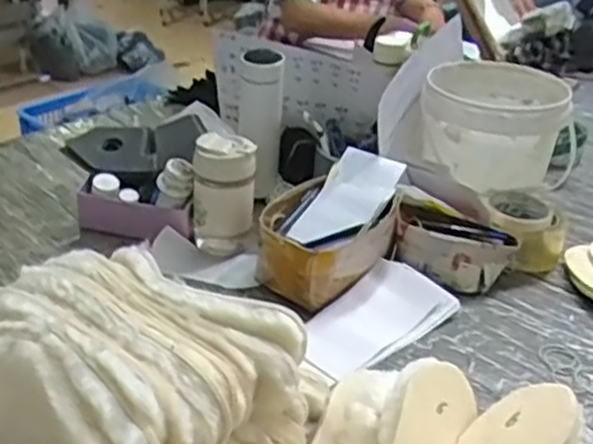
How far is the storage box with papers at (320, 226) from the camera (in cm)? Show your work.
Edge pixels: (260, 281), (406, 165)
Real span ≈ 24.9 cm
Span in the image = √((406 - 260)² + (281 - 165)²) = 186 px
Focal length ≈ 740 px
Depth = focal length · real span / span in the image = 740 · 24.9 / 186 = 99.1 cm
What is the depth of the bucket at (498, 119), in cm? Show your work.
Edge pixels: (420, 134), (575, 135)
Real span ≈ 23.4 cm
Span in the image = √((575 - 420)² + (135 - 134)²) = 155 px
Depth = focal length · real span / span in the image = 740 · 23.4 / 155 = 111.7 cm
